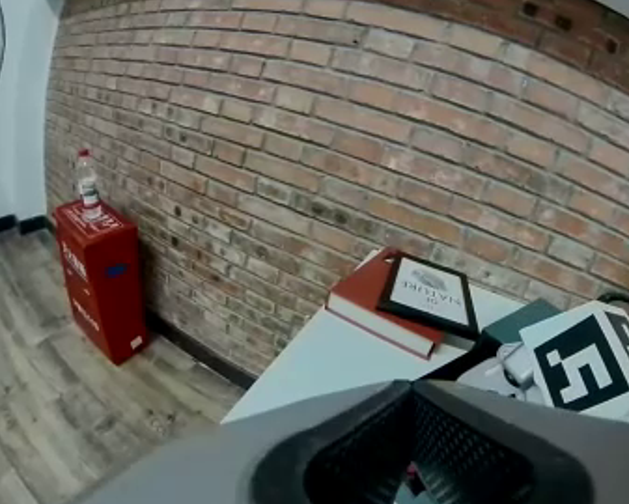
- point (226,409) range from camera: 1.040 meters
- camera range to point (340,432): 0.069 meters
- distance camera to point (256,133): 0.744 meters
